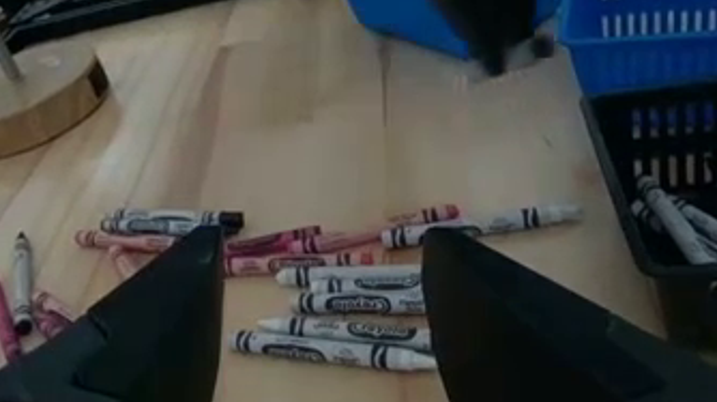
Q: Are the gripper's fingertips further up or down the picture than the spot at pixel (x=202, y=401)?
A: up
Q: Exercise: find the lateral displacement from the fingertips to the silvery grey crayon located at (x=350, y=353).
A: right: 0.9 in
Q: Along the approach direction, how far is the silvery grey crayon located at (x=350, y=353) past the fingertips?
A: 5.5 in
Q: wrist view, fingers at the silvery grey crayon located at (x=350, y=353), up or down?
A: down
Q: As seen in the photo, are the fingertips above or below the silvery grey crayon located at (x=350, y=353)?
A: above
